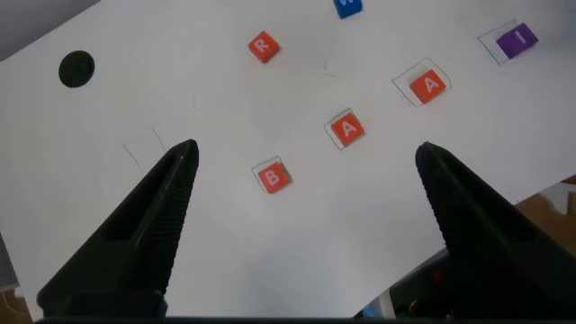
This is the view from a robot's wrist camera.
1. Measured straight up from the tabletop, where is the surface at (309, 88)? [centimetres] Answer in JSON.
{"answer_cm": 0.0}
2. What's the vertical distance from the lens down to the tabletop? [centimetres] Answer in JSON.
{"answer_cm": 37.5}
